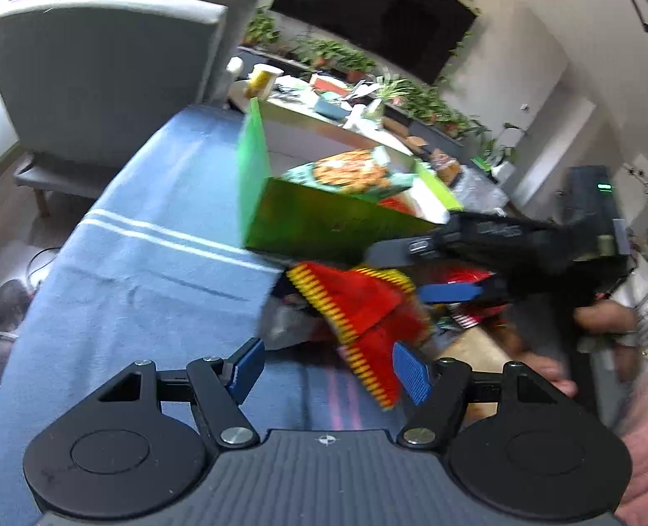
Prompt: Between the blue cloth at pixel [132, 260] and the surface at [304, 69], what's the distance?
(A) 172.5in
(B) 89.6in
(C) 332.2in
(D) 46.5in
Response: (B)

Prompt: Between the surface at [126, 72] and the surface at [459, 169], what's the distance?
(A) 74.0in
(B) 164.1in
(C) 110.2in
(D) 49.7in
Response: (C)

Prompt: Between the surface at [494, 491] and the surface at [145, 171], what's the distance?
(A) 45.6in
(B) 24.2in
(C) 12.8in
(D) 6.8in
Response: (C)

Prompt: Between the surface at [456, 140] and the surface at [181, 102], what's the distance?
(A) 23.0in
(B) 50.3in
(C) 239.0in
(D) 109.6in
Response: (D)

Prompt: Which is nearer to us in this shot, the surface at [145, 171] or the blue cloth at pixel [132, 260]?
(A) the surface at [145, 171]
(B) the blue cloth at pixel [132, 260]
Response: (B)

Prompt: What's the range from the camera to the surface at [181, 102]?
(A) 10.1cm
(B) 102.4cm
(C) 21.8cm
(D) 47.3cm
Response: (D)

